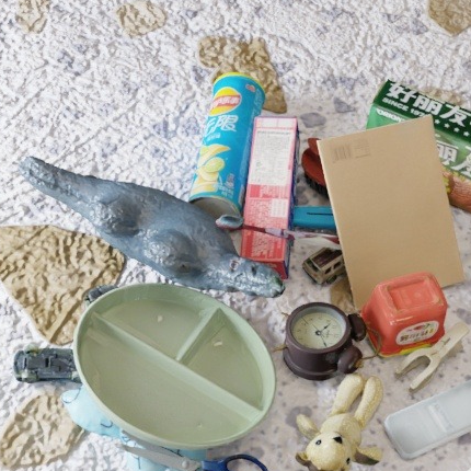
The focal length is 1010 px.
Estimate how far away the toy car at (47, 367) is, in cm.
112.4
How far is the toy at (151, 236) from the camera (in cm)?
117.4
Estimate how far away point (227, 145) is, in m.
1.251
